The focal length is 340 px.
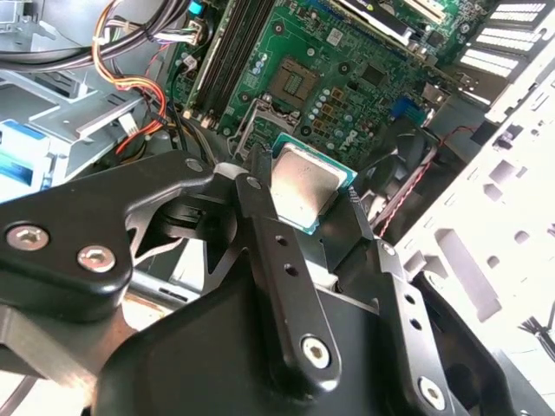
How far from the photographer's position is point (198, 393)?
0.177 feet

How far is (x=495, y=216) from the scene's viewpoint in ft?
1.408

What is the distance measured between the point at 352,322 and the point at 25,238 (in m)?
0.072

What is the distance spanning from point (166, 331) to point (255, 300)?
0.069 feet

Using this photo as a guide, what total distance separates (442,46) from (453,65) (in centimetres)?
2.2

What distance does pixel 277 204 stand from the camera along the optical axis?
15.2cm

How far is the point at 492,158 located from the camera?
22.2cm

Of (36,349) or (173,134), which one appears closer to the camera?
(36,349)

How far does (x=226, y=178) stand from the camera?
4.63 inches

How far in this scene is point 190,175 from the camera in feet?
0.330

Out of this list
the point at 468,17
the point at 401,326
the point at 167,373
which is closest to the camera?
the point at 167,373

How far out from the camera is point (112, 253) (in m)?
0.066

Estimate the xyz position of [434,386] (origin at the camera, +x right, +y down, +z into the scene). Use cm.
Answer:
(3.2, 3.7, 7.0)

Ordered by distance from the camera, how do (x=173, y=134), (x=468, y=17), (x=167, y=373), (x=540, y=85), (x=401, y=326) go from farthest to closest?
(x=173, y=134) → (x=468, y=17) → (x=540, y=85) → (x=401, y=326) → (x=167, y=373)

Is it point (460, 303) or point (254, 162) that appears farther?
point (254, 162)

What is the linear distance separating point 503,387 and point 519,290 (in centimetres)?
50.5

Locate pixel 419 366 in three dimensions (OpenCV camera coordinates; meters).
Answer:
(0.030, 0.034, 0.073)

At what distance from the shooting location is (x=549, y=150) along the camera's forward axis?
1.256 feet

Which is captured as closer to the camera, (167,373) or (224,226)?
(167,373)

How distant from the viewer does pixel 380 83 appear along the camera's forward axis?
0.351 metres

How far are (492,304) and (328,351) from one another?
35.0 centimetres

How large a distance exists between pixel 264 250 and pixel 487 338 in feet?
0.240

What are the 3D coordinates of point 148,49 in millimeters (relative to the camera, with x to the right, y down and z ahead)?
(-133, -162, 354)
